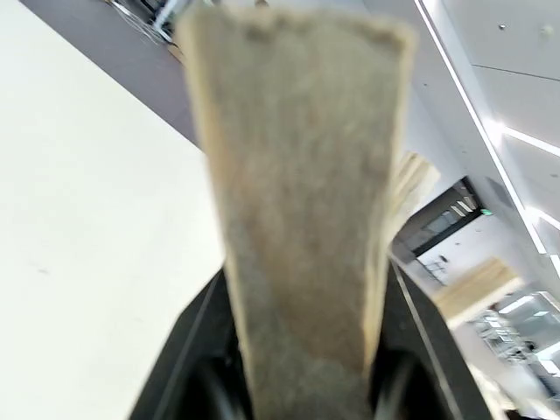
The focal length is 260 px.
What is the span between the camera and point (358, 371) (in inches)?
2.23

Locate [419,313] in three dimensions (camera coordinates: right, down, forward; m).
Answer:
(0.028, 0.020, 0.059)

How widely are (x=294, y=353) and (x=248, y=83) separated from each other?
54mm

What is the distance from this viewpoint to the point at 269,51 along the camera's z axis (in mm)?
47

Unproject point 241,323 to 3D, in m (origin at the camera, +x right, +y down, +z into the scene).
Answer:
(-0.011, 0.021, 0.056)

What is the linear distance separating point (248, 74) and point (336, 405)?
0.226ft

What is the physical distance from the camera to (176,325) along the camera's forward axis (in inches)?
2.36

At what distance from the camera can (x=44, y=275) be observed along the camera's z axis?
0.630ft

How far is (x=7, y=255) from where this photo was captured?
180 millimetres

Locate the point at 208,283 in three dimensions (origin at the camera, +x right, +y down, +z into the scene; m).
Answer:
(-0.021, 0.015, 0.068)

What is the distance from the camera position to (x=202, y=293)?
0.215 feet

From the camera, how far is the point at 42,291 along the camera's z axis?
184 millimetres

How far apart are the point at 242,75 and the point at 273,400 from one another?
6.6 cm

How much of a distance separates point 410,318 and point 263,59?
60 millimetres

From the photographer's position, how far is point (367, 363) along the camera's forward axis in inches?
2.23

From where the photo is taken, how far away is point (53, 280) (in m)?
0.195
